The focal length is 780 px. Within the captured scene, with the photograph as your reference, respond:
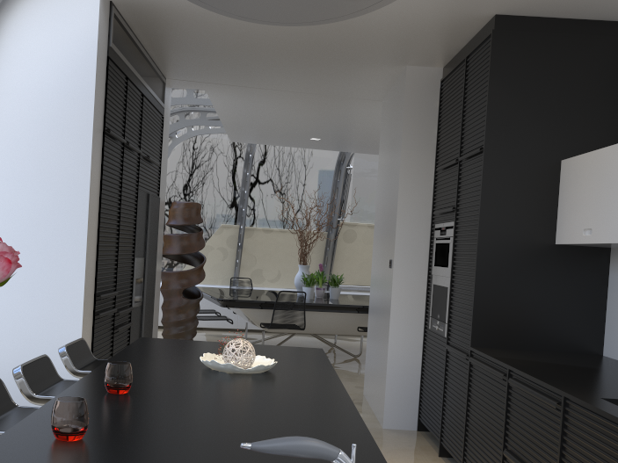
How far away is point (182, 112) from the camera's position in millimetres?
10758

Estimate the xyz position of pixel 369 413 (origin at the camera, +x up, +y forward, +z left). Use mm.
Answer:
(-1596, 6815, -531)

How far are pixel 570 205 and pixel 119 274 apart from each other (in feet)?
10.1

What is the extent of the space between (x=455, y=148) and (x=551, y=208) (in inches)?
38.6

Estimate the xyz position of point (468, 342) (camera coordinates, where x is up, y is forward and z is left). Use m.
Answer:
(-0.70, 4.93, -1.00)

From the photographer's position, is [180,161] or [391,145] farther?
[180,161]

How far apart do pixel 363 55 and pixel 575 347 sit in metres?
2.66

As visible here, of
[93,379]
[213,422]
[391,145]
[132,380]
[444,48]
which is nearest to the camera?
[213,422]

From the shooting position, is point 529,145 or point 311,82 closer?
point 529,145

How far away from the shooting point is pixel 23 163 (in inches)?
184

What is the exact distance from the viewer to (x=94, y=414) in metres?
2.28

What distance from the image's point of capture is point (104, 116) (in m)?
4.95

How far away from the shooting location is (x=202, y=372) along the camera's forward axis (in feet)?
10.5

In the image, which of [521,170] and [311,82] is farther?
[311,82]

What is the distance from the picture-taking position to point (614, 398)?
327 cm

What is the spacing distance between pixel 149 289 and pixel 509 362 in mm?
3621

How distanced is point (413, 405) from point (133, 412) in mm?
4240

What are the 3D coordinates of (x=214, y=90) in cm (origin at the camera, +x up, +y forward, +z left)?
(138, 764, 92)

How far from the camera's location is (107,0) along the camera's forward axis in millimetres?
4905

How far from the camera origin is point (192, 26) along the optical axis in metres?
5.48

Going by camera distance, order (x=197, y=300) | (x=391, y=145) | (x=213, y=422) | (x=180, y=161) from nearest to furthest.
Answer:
(x=213, y=422) → (x=391, y=145) → (x=197, y=300) → (x=180, y=161)

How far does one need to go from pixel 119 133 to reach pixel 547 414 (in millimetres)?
3362

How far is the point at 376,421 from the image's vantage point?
6.51m
